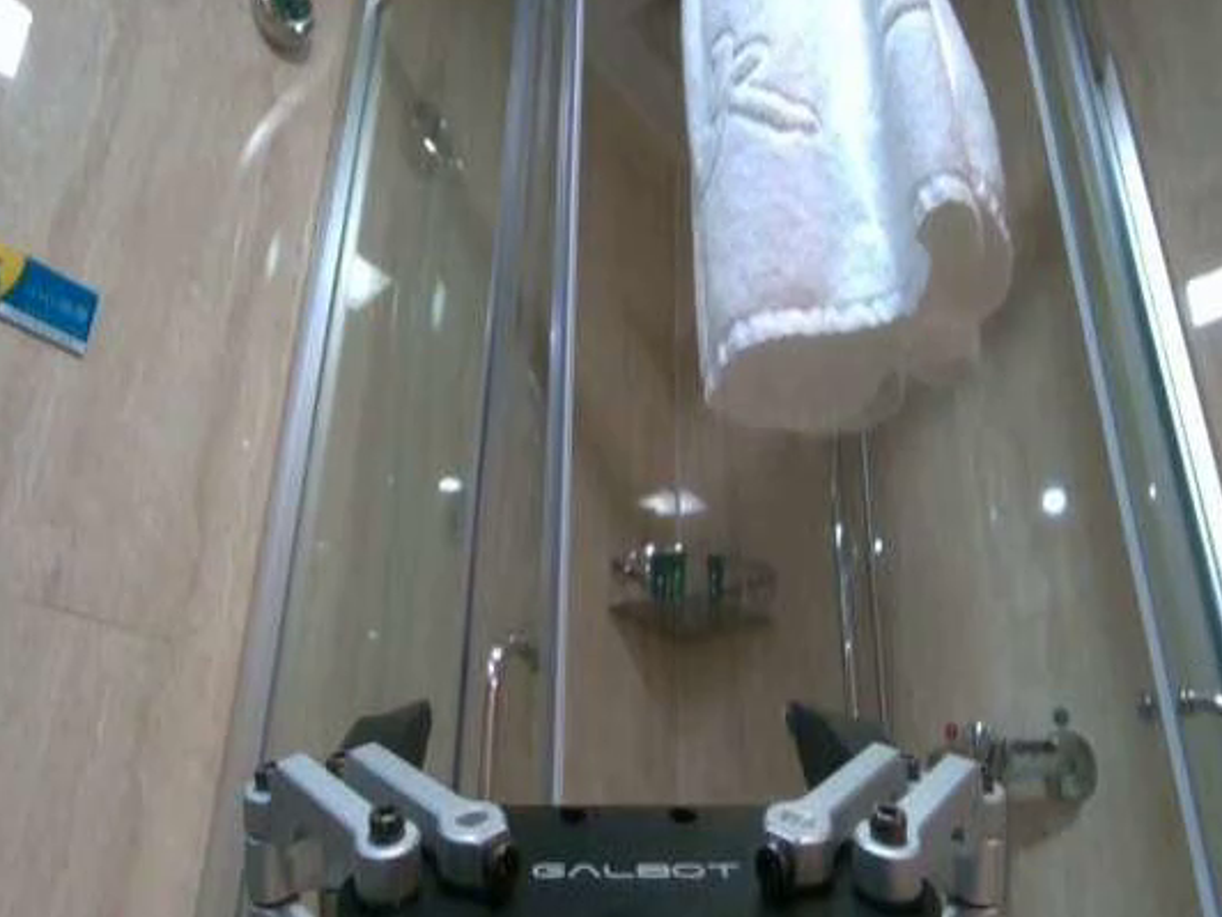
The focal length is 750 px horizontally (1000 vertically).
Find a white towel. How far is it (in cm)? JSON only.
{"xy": [848, 182], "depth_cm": 51.0}
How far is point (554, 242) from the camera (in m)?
0.700
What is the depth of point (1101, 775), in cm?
94.7
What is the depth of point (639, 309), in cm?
160.1
